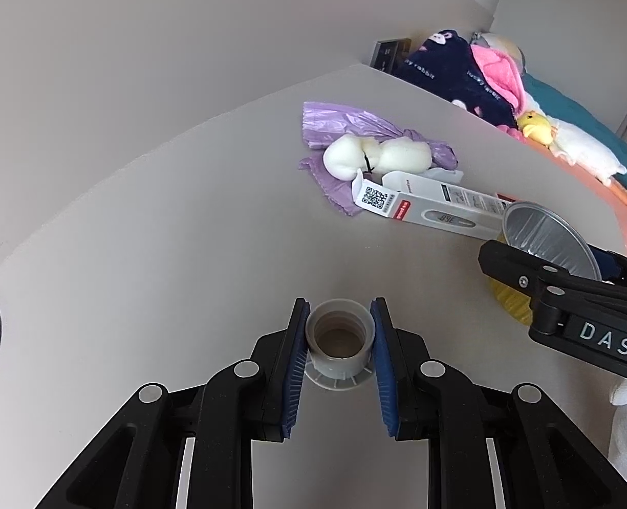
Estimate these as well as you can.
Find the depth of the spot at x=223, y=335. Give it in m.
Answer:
0.149 meters
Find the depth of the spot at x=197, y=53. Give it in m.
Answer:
0.203 meters
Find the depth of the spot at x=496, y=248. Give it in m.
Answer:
0.138 meters
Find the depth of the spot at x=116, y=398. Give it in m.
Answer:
0.117 meters
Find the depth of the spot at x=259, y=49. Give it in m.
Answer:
0.257 meters
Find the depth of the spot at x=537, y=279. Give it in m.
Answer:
0.106 meters
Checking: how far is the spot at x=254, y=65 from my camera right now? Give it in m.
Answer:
0.267 meters
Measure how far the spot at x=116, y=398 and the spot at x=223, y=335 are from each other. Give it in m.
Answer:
0.065 meters
